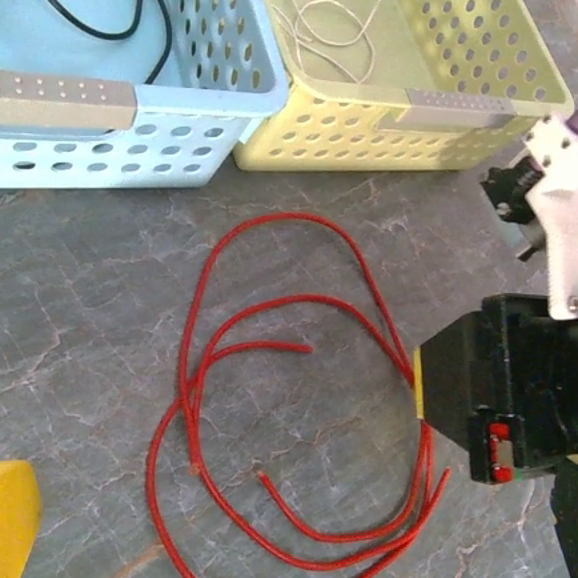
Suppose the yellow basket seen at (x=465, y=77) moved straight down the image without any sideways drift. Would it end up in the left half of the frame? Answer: no
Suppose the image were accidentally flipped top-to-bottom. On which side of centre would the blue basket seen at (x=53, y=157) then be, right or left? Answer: left
